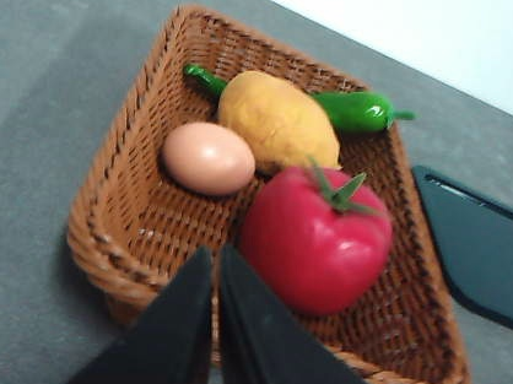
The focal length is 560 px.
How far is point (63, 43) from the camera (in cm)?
43.9
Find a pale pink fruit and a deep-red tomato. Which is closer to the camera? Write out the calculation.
Pale pink fruit: pixel (206, 157), depth ≈ 33.0 cm
Deep-red tomato: pixel (317, 242), depth ≈ 27.0 cm
Depths: 27.0 < 33.0
Closer: deep-red tomato
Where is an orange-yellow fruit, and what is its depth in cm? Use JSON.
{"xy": [279, 124], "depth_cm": 36.4}
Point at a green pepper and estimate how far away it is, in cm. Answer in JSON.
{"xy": [354, 111], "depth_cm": 42.1}
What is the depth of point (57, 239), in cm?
29.1
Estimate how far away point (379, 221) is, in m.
0.289
